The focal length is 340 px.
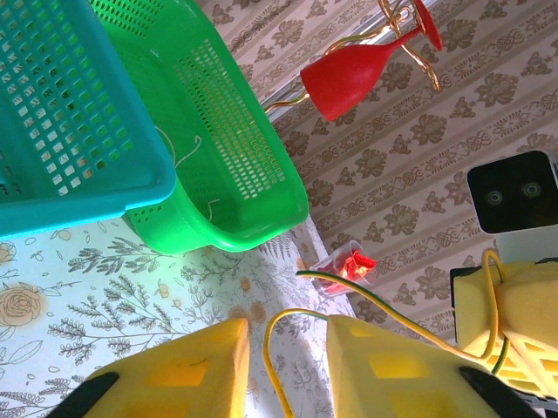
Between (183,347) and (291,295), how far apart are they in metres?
0.453

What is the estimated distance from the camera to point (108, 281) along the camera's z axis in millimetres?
284

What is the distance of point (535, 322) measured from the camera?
0.366ft

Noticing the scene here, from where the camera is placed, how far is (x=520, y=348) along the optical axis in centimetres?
11.6

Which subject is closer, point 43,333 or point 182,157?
point 43,333

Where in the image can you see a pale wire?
(192, 151)

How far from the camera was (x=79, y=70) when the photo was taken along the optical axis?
25.9cm

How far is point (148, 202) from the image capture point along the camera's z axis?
0.219 metres

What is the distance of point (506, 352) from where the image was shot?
121mm

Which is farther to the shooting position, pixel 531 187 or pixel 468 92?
pixel 468 92

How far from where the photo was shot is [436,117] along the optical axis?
68.9 cm

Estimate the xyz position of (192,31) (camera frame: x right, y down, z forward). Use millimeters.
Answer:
(-133, -264, 501)

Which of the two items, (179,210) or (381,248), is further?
(381,248)

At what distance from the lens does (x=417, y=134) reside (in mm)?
705

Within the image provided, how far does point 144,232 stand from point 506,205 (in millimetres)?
289

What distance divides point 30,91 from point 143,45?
26.0 centimetres

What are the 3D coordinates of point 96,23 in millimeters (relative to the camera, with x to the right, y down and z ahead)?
(-144, -145, 261)

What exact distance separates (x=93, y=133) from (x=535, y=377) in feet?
0.980
